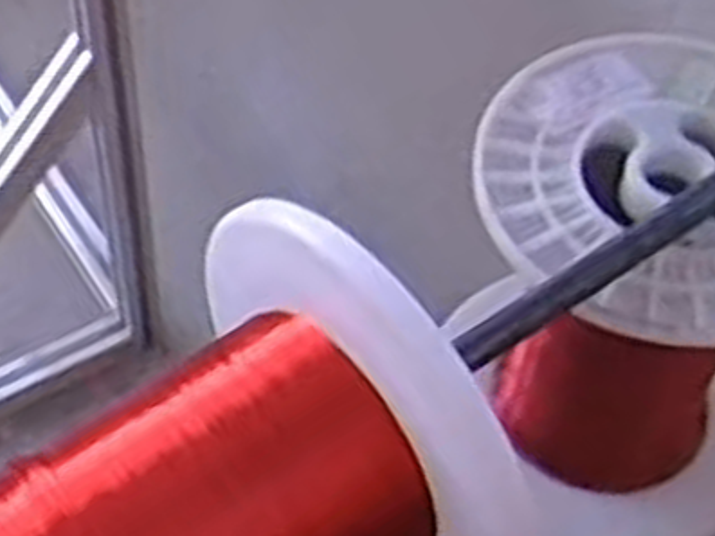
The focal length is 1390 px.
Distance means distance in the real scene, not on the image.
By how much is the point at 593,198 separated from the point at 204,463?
0.272 metres

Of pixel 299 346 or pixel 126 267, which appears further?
pixel 126 267

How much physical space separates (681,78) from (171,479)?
39.5 cm

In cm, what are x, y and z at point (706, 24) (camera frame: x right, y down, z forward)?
(34.9, -24.4, 143.3)

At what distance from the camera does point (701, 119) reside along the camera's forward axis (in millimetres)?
751

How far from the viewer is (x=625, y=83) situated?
0.753m

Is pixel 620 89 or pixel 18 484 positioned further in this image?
pixel 620 89

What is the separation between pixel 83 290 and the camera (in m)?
1.180

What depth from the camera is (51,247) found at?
1.209 meters

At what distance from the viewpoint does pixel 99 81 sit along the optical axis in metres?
0.933

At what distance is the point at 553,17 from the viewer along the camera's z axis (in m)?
1.529

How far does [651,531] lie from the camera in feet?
2.701

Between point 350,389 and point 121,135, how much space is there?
0.477m

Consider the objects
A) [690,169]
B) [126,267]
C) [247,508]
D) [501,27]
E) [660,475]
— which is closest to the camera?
[247,508]

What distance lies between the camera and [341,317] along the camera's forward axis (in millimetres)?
558

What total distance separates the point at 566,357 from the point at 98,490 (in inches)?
15.07

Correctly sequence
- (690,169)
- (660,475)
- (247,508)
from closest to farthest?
(247,508) < (690,169) < (660,475)

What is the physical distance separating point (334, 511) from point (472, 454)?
58 mm

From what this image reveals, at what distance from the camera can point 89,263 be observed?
1.191 m

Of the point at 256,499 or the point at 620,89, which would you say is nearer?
the point at 256,499

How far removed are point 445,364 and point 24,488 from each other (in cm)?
16.9

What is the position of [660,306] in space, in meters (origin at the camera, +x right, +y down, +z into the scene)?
(0.145, 0.019, 0.681)

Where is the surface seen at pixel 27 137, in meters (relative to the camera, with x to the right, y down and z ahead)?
(-0.223, -0.089, 0.937)
